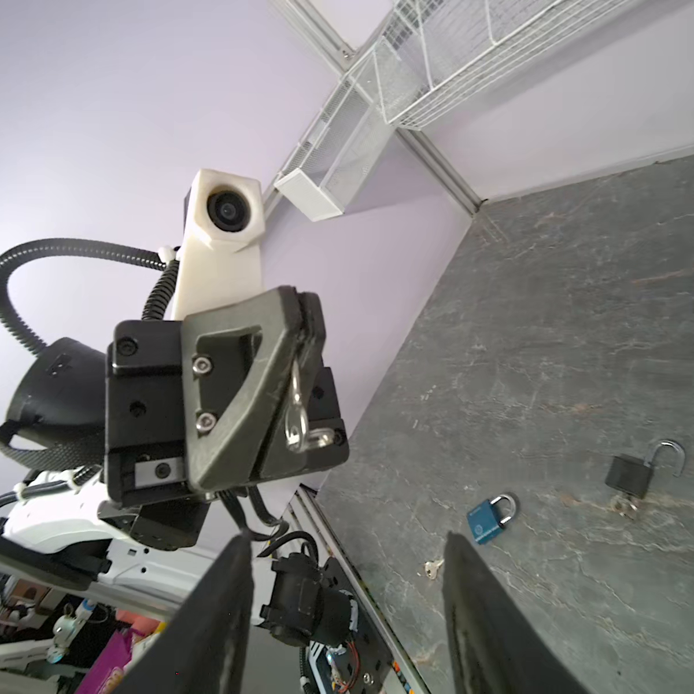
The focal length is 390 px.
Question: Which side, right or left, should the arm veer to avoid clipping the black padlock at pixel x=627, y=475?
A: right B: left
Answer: B: left

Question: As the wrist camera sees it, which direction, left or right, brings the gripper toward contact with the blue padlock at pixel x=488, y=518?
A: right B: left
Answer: A: right

